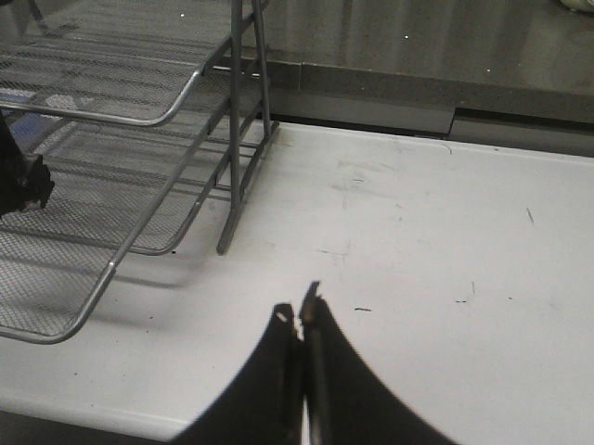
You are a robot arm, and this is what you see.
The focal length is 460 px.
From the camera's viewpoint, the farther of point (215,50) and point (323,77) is point (323,77).
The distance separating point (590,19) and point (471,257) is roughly 68.3cm.
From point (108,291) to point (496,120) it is 54.2cm.
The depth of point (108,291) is 42.7cm.
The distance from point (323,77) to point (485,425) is 46.5cm.
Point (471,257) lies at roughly 48.5cm from the camera.
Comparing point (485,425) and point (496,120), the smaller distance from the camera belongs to point (485,425).
